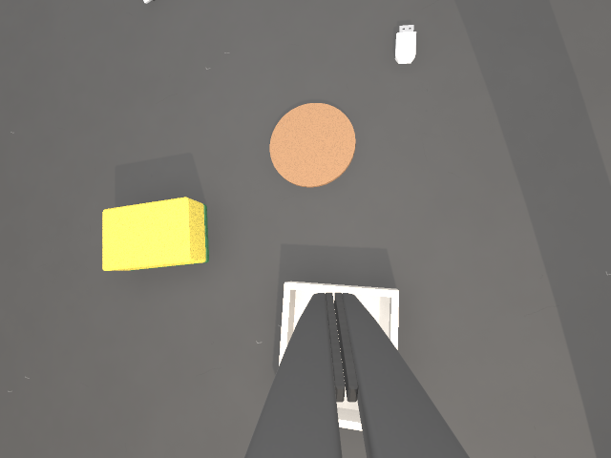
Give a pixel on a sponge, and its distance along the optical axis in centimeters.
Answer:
(155, 235), 31.1 centimeters

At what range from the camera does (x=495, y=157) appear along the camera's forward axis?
0.292 meters

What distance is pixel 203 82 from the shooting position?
1.211ft

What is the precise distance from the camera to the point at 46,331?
0.370 metres

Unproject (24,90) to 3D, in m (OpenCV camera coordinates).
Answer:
(-0.388, -0.192, 0.427)

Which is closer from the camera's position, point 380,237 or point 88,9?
point 380,237

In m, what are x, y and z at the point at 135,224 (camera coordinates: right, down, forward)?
(-0.175, -0.004, 0.317)

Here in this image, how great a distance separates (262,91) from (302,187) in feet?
0.408

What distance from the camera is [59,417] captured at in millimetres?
352

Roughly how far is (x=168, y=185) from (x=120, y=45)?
0.685 ft

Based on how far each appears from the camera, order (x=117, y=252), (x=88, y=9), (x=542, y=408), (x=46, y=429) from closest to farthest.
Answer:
(x=542, y=408) < (x=117, y=252) < (x=46, y=429) < (x=88, y=9)

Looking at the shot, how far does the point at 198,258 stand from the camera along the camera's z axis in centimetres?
31.6

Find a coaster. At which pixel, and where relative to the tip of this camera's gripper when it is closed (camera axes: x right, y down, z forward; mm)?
(312, 145), offset (-2, -111, 224)

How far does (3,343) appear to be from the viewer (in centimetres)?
38.0

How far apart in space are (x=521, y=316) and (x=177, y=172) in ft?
1.246

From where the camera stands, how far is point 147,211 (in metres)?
0.316

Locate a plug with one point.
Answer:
[406, 45]

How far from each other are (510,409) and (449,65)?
0.325m

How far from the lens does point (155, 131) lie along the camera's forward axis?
374mm
